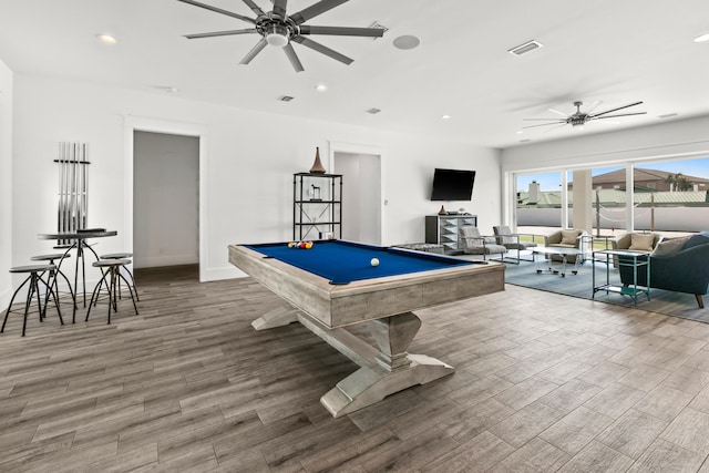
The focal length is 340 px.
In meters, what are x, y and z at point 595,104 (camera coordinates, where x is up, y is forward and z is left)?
(2.16, 5.53, -3.95)

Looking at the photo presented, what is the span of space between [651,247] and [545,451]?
5708mm

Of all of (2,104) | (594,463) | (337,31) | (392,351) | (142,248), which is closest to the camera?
(594,463)

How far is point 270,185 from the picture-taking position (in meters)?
6.12

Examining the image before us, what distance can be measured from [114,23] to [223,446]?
146 inches

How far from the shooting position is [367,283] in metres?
1.75

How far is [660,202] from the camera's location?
7.21m

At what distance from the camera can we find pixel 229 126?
574 centimetres

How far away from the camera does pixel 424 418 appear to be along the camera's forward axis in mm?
1892

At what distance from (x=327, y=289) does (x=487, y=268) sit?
1100 mm

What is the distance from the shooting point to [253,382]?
2299mm

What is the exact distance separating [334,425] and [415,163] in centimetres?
712

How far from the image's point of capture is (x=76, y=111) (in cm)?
467

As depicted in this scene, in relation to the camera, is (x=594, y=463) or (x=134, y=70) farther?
(x=134, y=70)

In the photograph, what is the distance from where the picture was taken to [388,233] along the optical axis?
25.4ft

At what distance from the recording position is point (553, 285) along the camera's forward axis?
17.1 ft

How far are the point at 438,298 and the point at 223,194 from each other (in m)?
4.77

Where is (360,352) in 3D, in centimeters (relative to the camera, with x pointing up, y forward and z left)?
(-82, 239, -4)

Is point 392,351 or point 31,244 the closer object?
point 392,351

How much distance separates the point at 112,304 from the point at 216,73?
3.17m

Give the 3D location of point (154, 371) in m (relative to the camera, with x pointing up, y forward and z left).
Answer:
(-0.99, 2.46, 1.46)

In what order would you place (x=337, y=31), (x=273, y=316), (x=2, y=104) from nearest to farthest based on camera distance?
(x=337, y=31), (x=273, y=316), (x=2, y=104)
